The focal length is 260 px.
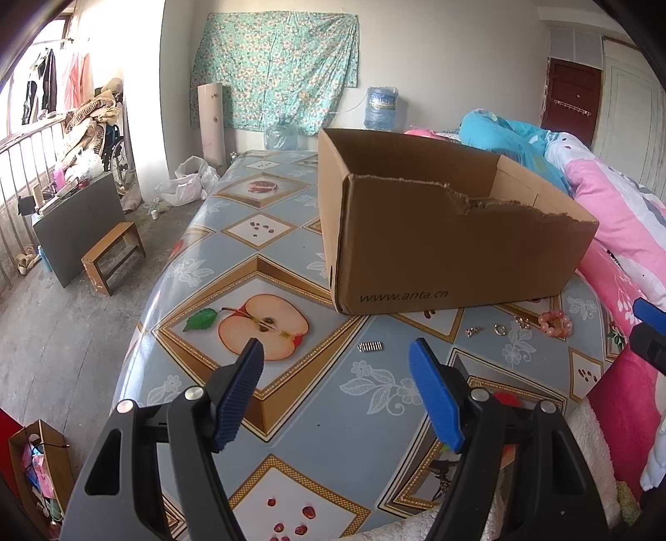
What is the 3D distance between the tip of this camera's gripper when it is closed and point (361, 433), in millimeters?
61

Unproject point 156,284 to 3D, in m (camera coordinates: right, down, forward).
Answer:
(-0.182, 0.004, 0.219)

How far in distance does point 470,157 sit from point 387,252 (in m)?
0.296

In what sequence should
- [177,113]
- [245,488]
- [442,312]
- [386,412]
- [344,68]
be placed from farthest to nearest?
[344,68]
[177,113]
[442,312]
[386,412]
[245,488]

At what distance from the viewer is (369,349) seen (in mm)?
185

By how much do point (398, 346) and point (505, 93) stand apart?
2.962 meters

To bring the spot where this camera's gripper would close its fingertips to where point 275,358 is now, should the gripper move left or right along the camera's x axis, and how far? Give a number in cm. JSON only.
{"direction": "left", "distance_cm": 4.0}

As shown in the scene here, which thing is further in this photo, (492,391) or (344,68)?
(344,68)

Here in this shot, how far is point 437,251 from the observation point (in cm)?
17.0

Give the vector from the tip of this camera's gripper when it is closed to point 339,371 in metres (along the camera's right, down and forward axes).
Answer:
(0.004, 0.028, 0.039)

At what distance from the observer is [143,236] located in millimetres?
1136

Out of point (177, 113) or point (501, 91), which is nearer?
point (177, 113)

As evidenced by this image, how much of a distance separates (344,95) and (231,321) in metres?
2.172

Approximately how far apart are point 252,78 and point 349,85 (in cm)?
78.1

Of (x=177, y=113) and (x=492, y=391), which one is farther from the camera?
(x=177, y=113)

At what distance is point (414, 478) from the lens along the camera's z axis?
0.371ft

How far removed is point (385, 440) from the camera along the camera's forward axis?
0.133m

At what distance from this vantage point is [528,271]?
7.74 inches

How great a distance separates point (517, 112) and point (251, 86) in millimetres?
2649

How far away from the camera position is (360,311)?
0.205m

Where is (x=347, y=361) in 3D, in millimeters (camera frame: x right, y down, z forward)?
(10, 57, 176)

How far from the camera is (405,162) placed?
1.087 feet

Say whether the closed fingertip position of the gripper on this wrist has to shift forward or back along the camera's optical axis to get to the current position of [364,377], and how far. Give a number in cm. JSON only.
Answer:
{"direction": "forward", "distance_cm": 3.7}

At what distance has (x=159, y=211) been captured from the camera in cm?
133.1

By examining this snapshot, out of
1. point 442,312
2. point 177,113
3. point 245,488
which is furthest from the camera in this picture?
point 177,113

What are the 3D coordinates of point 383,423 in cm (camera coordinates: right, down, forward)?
(3.2, 9.0, 14.2)

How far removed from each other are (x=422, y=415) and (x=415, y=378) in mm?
62
